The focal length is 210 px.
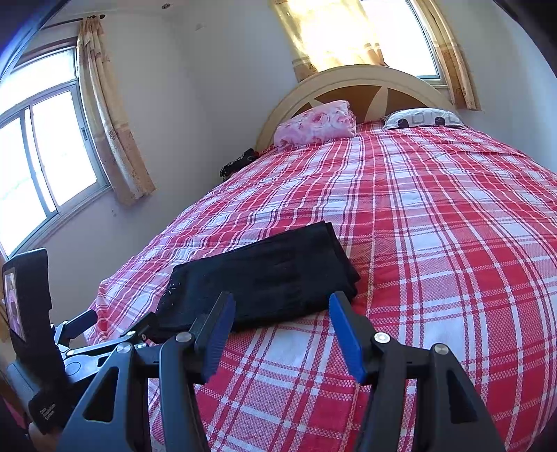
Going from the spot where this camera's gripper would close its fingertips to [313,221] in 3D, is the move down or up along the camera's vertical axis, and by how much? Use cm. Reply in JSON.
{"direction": "up", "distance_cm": 7.3}

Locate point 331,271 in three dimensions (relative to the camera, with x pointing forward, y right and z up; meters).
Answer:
(0.247, 0.060, -0.038)

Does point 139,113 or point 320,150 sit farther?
point 139,113

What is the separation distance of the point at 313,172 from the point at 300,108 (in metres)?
1.220

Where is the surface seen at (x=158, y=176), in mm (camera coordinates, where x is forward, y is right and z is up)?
(1463, -974, 503)

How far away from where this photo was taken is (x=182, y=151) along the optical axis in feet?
5.478

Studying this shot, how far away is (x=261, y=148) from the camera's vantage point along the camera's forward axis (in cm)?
187.1

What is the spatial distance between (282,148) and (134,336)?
1384 mm

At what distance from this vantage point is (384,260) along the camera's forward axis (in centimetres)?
26.3

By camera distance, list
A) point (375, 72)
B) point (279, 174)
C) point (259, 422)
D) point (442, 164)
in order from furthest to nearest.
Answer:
point (375, 72)
point (279, 174)
point (442, 164)
point (259, 422)

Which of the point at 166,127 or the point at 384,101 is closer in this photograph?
the point at 384,101

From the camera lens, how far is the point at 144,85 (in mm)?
1203

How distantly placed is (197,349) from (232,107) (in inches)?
85.55

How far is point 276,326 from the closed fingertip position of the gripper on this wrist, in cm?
12.7

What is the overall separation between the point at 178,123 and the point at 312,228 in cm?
195.3

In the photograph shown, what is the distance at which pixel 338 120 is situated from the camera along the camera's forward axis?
3.646 ft

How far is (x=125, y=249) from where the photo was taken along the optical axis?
1.215 meters

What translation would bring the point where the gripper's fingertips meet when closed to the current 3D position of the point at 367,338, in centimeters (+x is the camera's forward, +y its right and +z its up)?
(-5.4, 3.4, -0.4)

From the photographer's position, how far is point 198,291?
299 mm

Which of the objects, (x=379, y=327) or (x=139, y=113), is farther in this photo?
(x=139, y=113)

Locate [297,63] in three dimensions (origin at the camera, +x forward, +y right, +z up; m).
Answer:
(1.337, 0.140, 1.469)

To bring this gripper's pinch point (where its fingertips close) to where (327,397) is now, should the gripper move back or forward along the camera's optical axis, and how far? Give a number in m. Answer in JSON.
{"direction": "forward", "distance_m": 0.022}

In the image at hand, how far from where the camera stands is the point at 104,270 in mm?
1065

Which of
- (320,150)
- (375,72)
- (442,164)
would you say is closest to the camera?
(442,164)

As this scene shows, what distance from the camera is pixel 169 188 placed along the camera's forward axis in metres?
1.556

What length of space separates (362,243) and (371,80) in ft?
5.383

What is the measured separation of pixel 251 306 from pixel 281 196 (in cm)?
38.4
